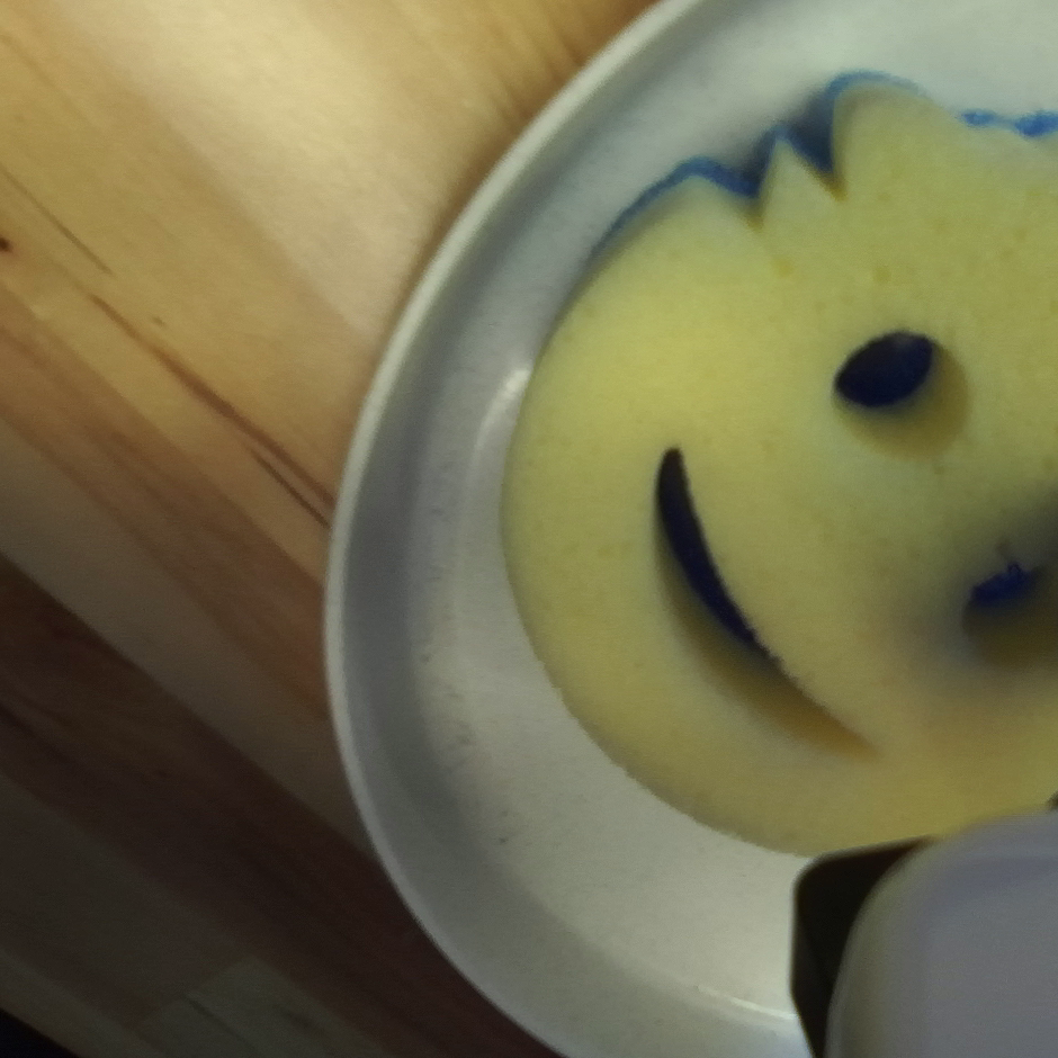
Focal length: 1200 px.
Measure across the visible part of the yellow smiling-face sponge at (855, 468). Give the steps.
Real span ≈ 10.4 cm
Opposite edges: (698, 821), (1010, 124)
Span in the image = √((1010 − 698)² + (821 − 124)²) = 764 px
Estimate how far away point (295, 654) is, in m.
0.21
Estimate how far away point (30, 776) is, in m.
0.21
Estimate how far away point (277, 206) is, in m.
0.17
